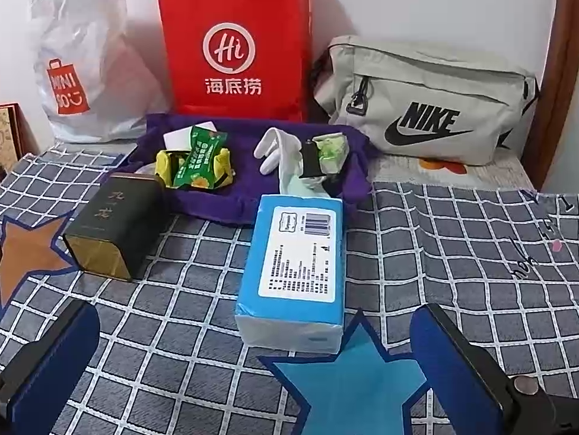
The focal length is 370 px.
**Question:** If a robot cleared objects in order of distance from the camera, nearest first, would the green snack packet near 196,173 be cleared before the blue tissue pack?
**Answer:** No

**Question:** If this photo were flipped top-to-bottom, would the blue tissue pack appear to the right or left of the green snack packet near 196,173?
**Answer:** Right

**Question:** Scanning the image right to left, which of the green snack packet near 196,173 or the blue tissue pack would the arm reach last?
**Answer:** The green snack packet

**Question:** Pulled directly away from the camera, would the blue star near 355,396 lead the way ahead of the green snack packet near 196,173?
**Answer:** No

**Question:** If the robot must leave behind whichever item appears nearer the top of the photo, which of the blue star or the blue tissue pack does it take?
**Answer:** The blue star

